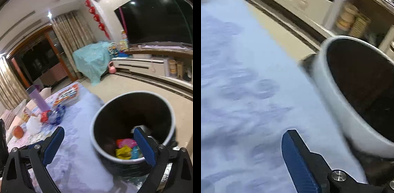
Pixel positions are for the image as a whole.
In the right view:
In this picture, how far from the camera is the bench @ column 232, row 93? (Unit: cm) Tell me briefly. The bench @ column 232, row 93 sits 19.8 cm from the camera.
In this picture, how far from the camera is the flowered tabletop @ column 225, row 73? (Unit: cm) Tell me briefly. The flowered tabletop @ column 225, row 73 sits 21.0 cm from the camera.
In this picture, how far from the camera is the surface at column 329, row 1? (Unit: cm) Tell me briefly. The surface at column 329, row 1 sits 115.9 cm from the camera.
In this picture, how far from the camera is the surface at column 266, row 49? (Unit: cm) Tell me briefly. The surface at column 266, row 49 sits 26.3 cm from the camera.
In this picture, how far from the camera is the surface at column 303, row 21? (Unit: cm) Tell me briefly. The surface at column 303, row 21 sits 132.3 cm from the camera.
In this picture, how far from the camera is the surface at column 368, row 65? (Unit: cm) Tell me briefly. The surface at column 368, row 65 sits 37.0 cm from the camera.
